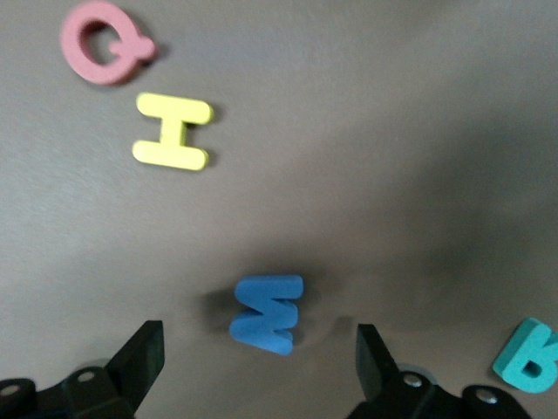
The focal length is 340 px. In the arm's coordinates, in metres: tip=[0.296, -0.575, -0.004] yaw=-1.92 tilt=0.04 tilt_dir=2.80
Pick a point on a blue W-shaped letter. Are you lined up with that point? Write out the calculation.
Blue W-shaped letter: pixel (260, 327)
Spot straight below the gripper: (260, 341)
Offset right in the image ~ 0.000 m
Offset up in the image ~ 0.009 m
Image right, in the arm's axes = (cos(yaw), sin(yaw)) = (cos(-1.92), sin(-1.92)) = (-0.342, -0.940)
Image up, in the arm's axes = (-sin(yaw), cos(yaw)) = (0.940, -0.342)
Move = offset right * image right + offset up * image up = 0.000 * (-0.342, -0.940) + 0.009 * (0.940, -0.342) = (0.008, -0.003) m
Target = tip + move = (0.296, -0.575) + (0.008, -0.003) = (0.304, -0.578) m
Distance to move = sqrt(0.008**2 + (-0.003)**2) = 0.009 m
Lined up (within 0.02 m)? 0.009 < 0.02, so yes
